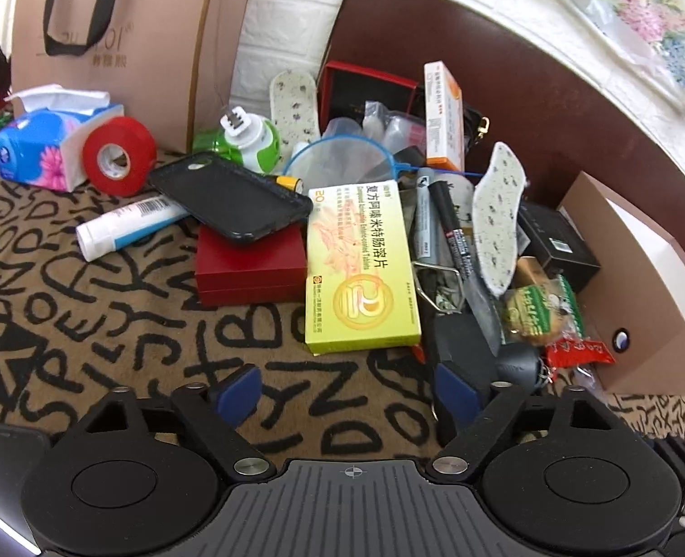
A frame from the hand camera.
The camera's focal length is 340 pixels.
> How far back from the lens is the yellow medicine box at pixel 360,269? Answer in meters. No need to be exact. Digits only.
0.21
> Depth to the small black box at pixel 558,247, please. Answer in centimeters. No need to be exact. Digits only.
29
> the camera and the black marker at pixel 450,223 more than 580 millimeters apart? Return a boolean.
false
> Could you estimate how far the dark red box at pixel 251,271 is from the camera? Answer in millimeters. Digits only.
198
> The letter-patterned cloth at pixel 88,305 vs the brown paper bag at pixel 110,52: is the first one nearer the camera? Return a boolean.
true
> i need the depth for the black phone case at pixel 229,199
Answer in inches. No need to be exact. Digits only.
9
